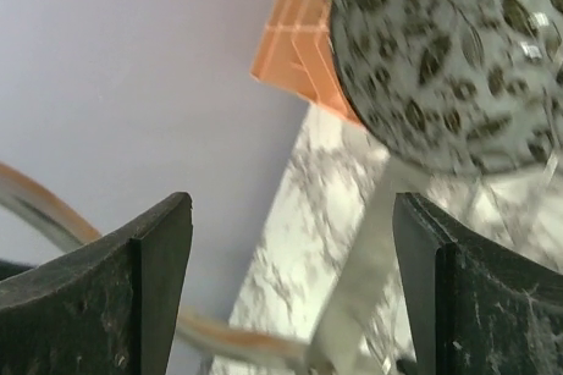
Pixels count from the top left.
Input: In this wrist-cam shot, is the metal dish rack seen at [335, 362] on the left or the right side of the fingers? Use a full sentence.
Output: With the gripper as reference, the metal dish rack seen at [335, 362] sits to the right.
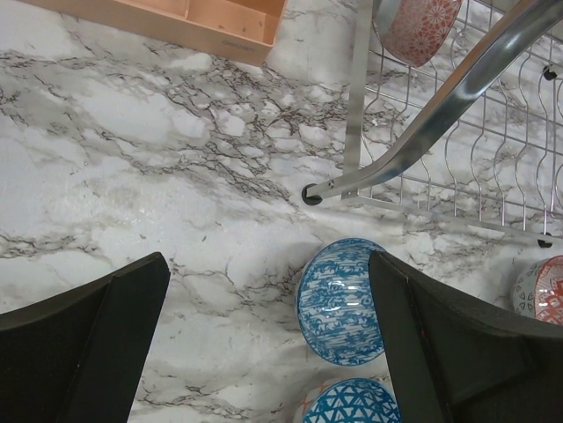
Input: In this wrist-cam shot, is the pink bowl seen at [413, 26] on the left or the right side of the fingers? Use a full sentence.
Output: With the gripper as reference, the pink bowl seen at [413, 26] sits to the right.
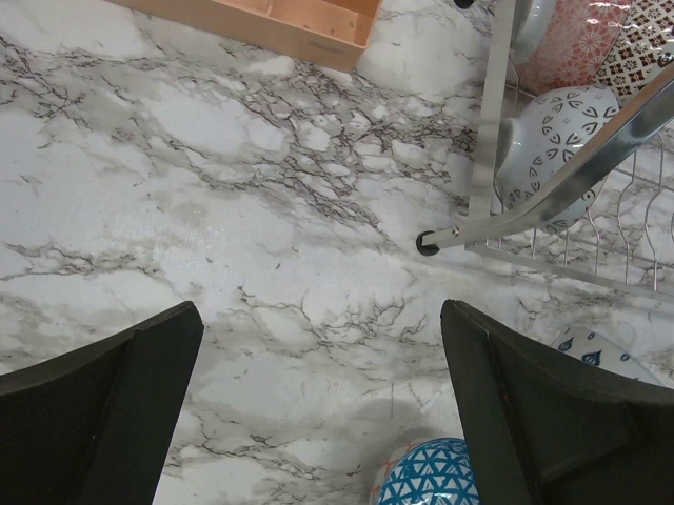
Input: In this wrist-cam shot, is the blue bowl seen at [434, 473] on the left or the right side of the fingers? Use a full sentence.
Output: With the gripper as reference, the blue bowl seen at [434, 473] sits to the right.
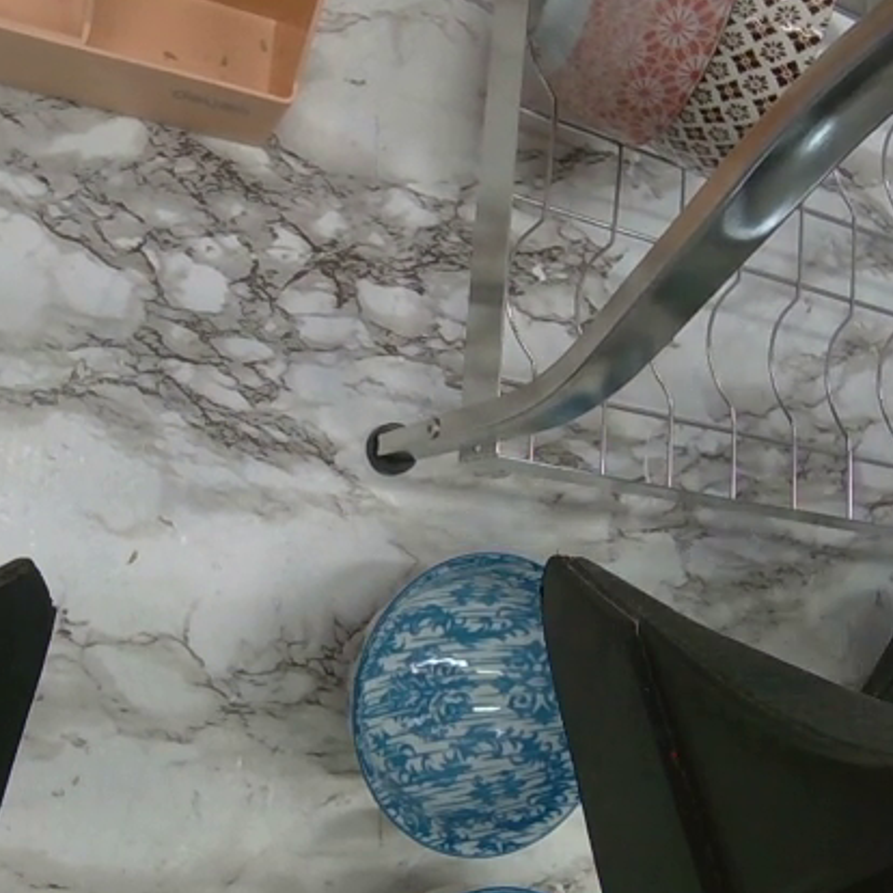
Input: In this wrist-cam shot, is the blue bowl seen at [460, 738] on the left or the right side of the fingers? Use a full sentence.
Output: With the gripper as reference, the blue bowl seen at [460, 738] sits to the right.
